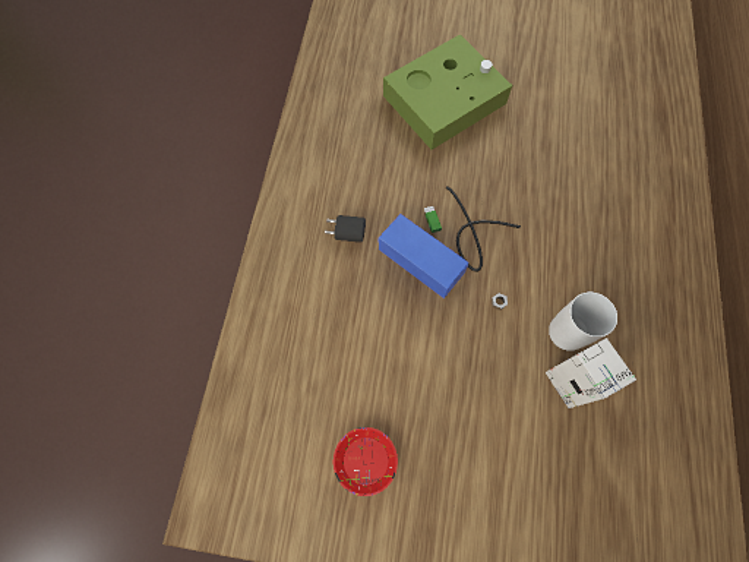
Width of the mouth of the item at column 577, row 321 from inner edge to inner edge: 53 mm
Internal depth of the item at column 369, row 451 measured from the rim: 20 mm
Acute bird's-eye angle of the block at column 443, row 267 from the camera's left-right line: 40 degrees
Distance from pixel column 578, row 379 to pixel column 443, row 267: 215 mm
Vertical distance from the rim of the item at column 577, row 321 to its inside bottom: 82 mm
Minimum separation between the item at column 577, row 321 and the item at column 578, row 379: 8 mm
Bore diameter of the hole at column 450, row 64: 22 mm
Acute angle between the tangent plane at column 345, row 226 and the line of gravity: 89 degrees
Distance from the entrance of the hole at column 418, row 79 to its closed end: 7 mm
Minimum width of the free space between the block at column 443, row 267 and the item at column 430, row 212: 21 mm
